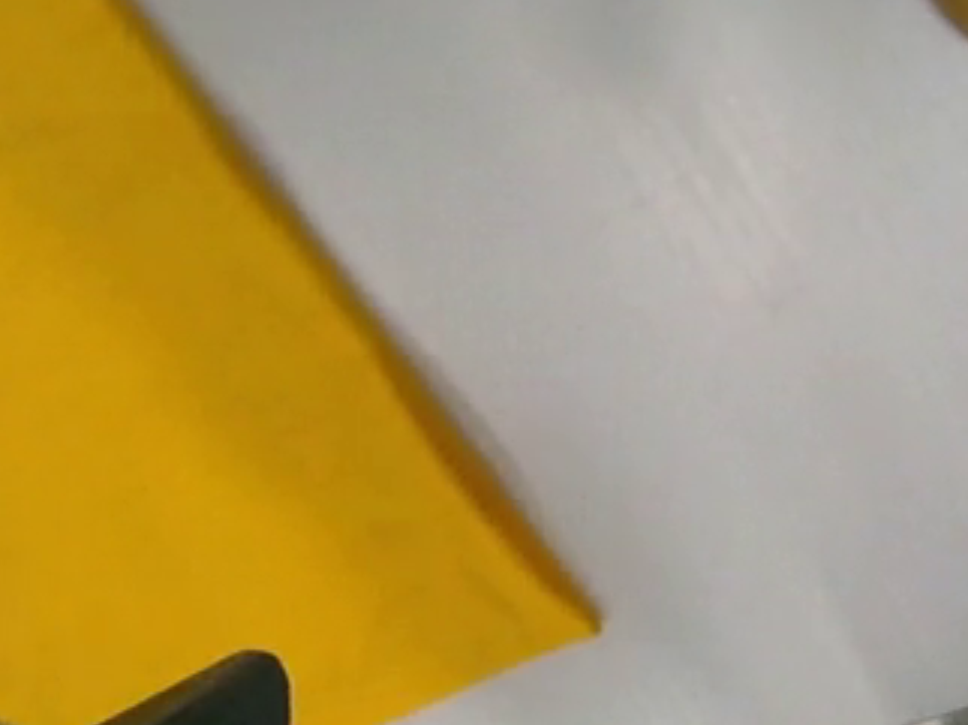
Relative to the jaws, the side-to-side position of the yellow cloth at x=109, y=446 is 14.0 cm left.
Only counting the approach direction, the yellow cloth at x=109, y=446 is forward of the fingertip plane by 12.9 cm.
